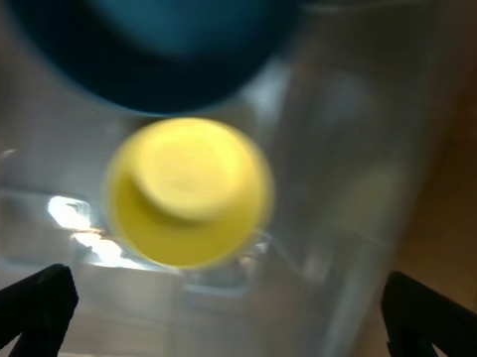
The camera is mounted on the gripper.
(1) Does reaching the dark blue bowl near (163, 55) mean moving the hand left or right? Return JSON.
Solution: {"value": "left"}
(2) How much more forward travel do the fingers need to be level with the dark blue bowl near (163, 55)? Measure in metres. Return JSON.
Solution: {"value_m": 0.199}
